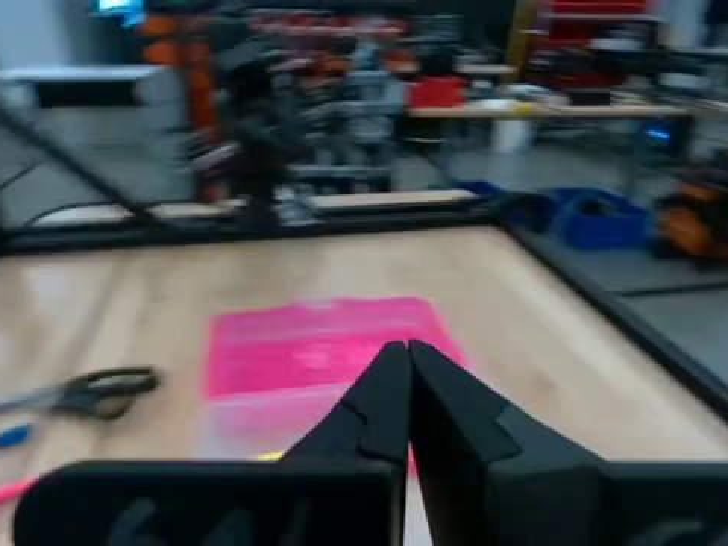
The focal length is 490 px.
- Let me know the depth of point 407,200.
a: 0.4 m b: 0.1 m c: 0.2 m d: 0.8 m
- d
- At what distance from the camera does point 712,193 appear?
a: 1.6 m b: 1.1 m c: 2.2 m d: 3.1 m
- c
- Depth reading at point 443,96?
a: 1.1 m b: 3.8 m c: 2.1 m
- c
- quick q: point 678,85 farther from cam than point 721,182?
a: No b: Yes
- b
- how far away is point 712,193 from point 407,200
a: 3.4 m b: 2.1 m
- b
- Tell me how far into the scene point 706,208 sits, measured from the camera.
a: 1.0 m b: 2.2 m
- b
